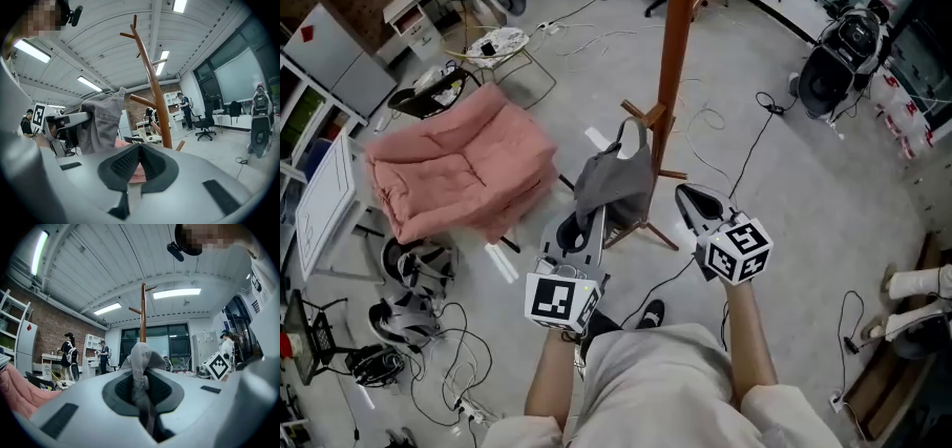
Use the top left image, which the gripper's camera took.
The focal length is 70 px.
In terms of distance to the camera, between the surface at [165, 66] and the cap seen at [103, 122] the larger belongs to the surface at [165, 66].
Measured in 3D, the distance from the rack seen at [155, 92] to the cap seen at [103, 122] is 17 cm.
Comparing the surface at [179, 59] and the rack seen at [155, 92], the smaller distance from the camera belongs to the rack seen at [155, 92].
